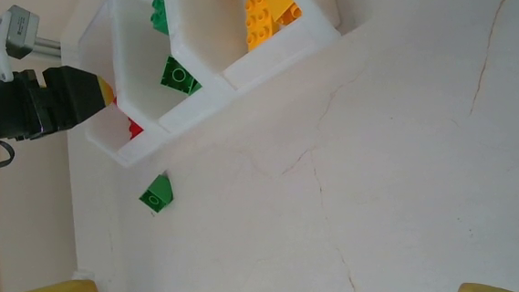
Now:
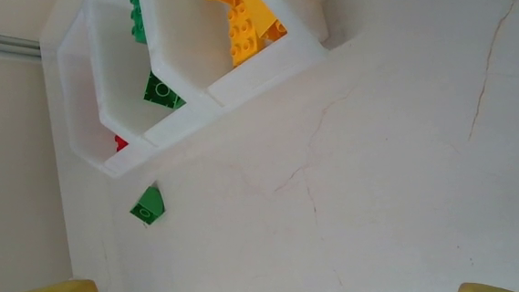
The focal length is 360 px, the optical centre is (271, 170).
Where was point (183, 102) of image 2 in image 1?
[199, 86]
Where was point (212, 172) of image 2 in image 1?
[223, 158]
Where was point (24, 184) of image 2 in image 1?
[36, 177]
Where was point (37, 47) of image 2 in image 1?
[58, 48]
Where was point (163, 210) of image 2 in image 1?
[172, 198]
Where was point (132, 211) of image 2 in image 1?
[141, 197]
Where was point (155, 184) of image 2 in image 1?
[165, 173]
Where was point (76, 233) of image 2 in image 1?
[83, 225]
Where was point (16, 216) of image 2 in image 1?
[27, 207]
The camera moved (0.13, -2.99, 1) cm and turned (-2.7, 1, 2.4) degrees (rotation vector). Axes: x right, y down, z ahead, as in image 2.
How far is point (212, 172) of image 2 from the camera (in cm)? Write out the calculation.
Match in image 1: (223, 158)
Lens distortion: small
With the camera's turn undone = (223, 158) rotated by (2.7, -1, -2.4) degrees = (216, 143)
Parallax in y = 143 − 172 = -29 px
Pixels from centre = 143 − 170 = -27 px
Depth = (focal length × move down − pixels from centre × move ahead) ÷ parallax = (360 × (-2.99) − (-27) × 1) ÷ (-29) = (-1076.4 − (-27)) ÷ (-29) = -1049.4 ÷ (-29) = 36.2 cm
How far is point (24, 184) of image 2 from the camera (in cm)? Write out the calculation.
Match in image 1: (36, 177)
Lens distortion: small
With the camera's turn undone = (36, 177) rotated by (2.7, -1, -2.4) degrees = (27, 170)
Parallax in y = 170 − 184 = -14 px
Pixels from centre = 170 − 170 = 0 px
Depth = (focal length × move down − pixels from centre × move ahead) ÷ parallax = (360 × (-2.99) − 0 × 1) ÷ (-14) = (-1076.4 − 0) ÷ (-14) = -1076.4 ÷ (-14) = 76.9 cm
